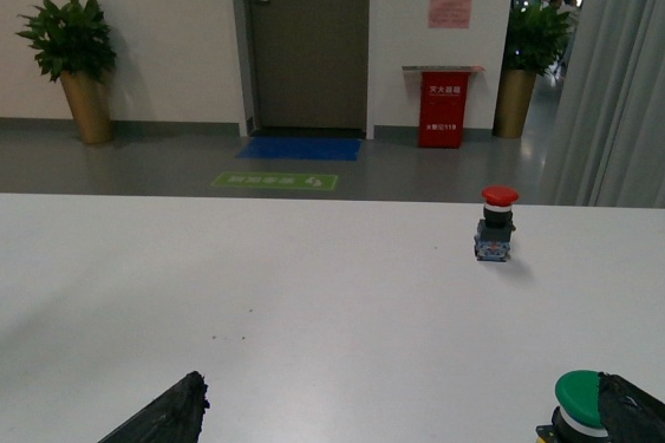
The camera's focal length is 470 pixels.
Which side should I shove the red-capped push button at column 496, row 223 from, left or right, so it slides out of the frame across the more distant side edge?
Right.
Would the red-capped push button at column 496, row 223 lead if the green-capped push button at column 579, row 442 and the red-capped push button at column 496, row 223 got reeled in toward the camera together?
No.
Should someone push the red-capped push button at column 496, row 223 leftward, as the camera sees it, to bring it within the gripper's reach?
Yes.
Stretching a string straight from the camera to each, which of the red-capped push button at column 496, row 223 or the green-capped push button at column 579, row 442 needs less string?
The green-capped push button.
